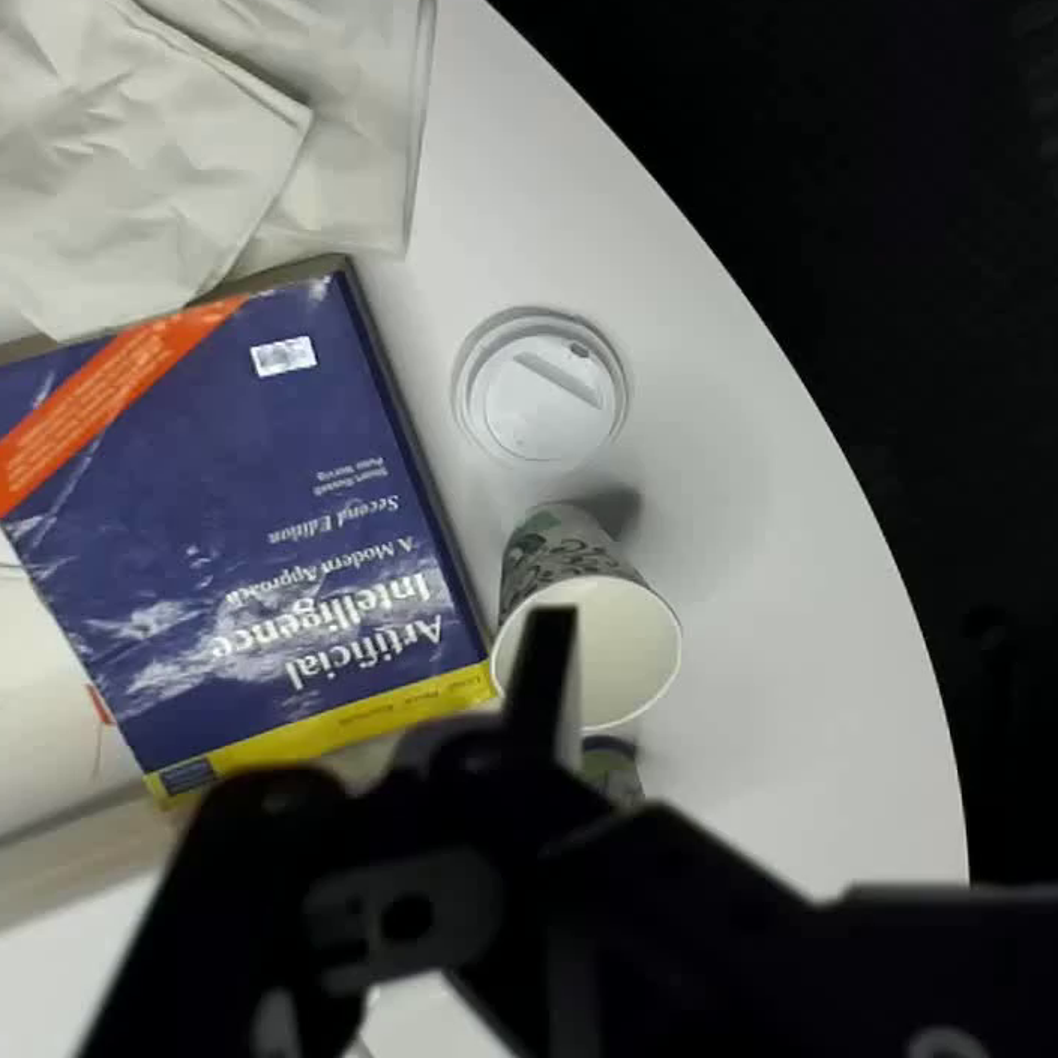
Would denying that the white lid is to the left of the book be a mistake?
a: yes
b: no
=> b
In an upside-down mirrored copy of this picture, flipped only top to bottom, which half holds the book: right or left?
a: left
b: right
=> a
